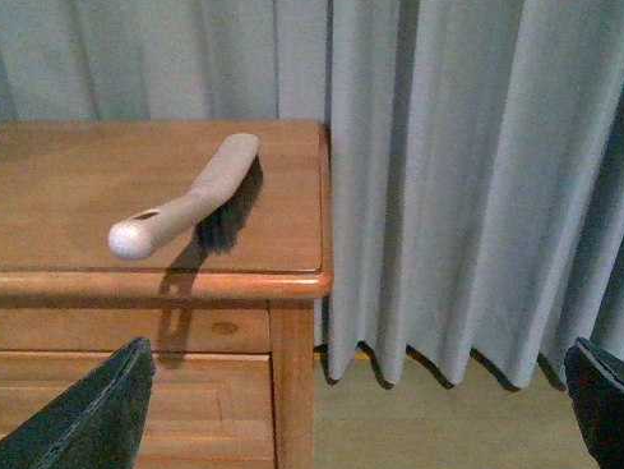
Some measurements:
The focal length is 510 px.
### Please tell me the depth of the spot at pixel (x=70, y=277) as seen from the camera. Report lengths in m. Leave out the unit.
0.406

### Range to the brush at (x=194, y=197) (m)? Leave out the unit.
0.387

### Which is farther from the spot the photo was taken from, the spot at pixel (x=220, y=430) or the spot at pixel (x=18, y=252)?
spot at pixel (x=220, y=430)

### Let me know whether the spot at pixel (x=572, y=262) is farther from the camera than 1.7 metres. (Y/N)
N

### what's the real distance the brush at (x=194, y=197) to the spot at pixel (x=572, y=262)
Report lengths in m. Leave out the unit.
0.702

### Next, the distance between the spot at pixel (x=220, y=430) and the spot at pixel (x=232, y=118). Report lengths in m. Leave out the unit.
0.451

